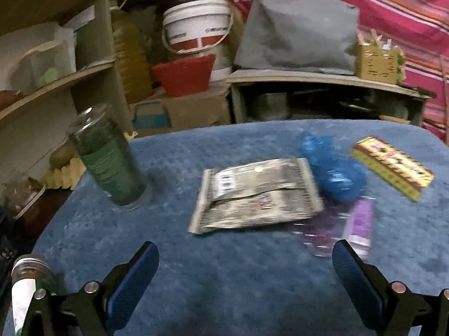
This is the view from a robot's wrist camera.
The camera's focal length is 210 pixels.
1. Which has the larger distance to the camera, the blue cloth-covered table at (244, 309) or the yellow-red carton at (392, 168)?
The yellow-red carton.
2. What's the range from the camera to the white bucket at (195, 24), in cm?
64.7cm.
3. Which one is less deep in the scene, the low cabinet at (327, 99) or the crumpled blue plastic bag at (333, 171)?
The crumpled blue plastic bag.
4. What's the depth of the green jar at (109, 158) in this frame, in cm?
18.1cm.
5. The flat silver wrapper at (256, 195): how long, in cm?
12.4cm.
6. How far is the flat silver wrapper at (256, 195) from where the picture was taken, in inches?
8.2in.
